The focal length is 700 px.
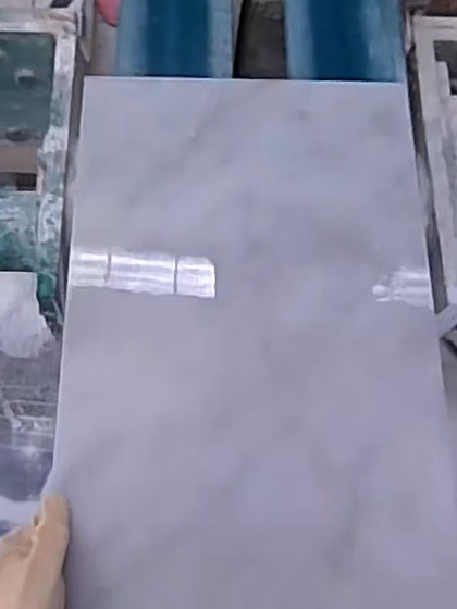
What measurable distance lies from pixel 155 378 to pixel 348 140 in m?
0.284

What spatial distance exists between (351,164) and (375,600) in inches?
14.50

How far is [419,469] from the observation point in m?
0.537

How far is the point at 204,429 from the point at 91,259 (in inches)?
6.72

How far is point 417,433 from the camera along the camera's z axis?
54.7 centimetres

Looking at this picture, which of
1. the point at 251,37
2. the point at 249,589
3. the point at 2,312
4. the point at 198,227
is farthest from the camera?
the point at 2,312

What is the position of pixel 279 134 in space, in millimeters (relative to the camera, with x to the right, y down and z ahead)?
(44, -154, 663)

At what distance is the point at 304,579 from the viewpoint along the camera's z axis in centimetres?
50.6

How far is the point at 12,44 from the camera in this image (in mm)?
757

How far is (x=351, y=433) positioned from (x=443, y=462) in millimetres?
69

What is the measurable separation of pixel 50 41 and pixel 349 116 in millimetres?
334

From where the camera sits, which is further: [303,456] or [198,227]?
[198,227]

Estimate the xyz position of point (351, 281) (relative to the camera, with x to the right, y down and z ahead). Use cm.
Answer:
(10.1, -1.8, 60.4)

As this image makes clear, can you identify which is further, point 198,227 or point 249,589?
point 198,227

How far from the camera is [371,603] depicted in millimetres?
500

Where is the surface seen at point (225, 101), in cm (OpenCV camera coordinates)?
(-0.5, -18.6, 67.0)

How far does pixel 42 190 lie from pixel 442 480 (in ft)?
1.447

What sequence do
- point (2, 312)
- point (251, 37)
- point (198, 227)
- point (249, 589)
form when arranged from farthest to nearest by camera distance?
1. point (2, 312)
2. point (251, 37)
3. point (198, 227)
4. point (249, 589)

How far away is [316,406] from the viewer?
0.563 meters

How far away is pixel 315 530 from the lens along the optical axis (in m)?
0.522

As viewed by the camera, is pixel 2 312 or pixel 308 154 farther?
pixel 2 312

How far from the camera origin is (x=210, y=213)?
631 millimetres

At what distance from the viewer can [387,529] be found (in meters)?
0.520
